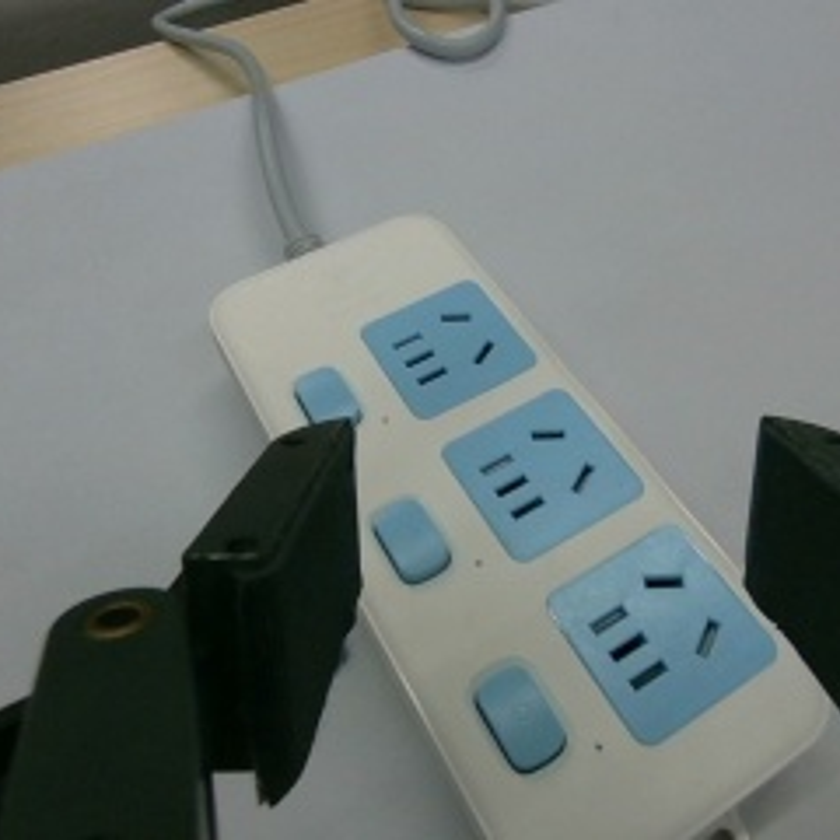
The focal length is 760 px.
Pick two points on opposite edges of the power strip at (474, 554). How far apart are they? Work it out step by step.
Physical span ≈ 7.0 cm
Edges: (369, 625), (634, 448)
Apparent span = √((634 - 369)² + (625 - 448)²) = 319 px
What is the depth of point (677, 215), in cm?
26.5
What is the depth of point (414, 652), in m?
0.15
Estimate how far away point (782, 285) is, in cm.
24.7
